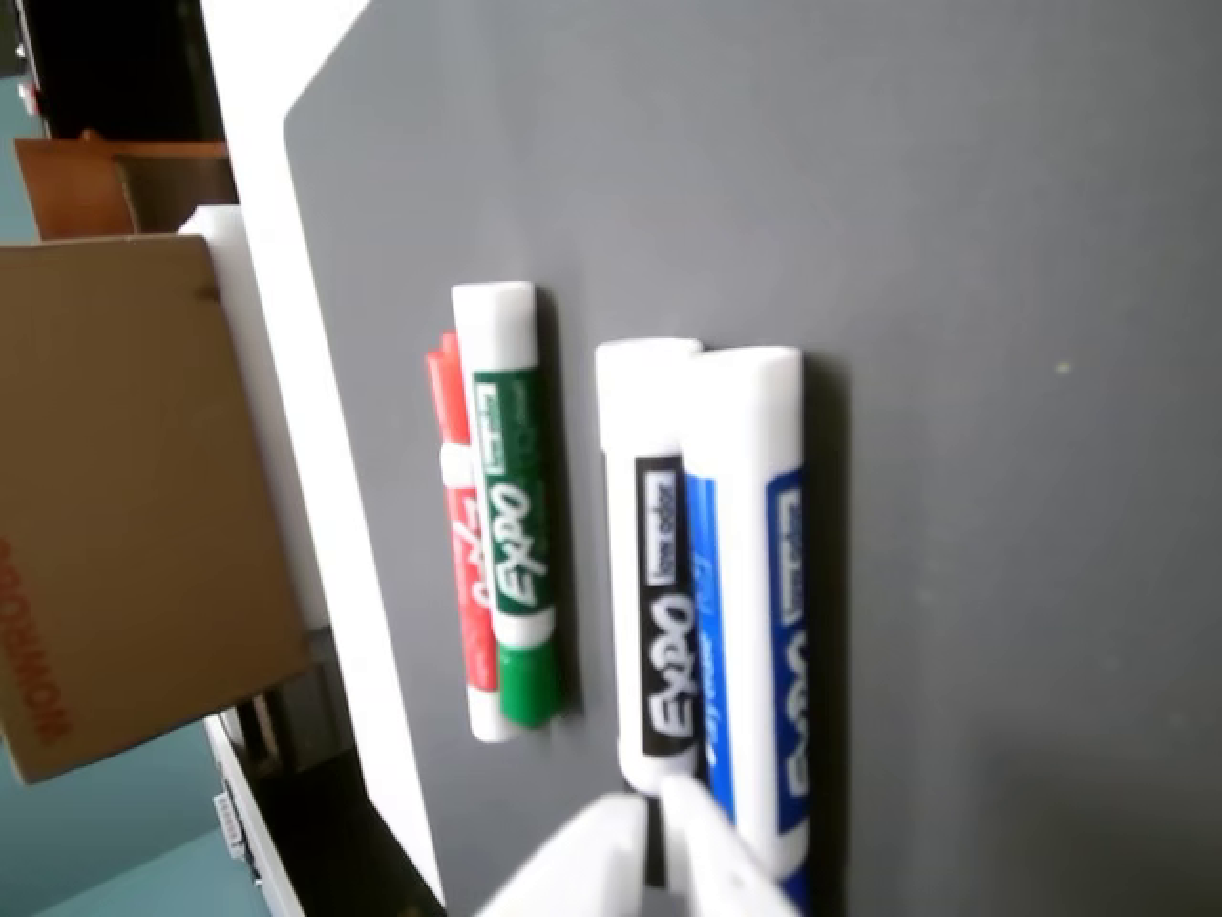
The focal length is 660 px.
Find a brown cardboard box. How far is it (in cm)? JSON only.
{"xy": [149, 616], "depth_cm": 60.1}
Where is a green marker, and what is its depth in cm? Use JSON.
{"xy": [493, 314], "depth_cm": 15.0}
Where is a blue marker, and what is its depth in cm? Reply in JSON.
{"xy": [745, 390], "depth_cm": 9.3}
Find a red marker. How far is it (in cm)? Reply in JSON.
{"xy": [489, 726], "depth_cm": 20.2}
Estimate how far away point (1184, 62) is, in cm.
6.0
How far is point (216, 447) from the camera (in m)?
0.613
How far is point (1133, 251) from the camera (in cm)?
6.8
